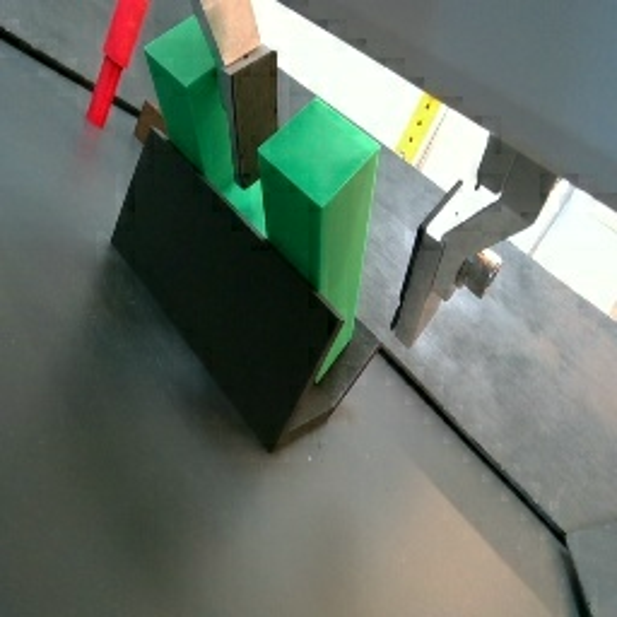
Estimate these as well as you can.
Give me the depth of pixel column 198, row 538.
10.1 cm
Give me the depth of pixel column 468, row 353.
36.1 cm
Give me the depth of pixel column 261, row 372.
14.9 cm
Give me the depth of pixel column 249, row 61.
13.7 cm
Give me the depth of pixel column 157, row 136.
17.7 cm
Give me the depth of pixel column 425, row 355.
35.8 cm
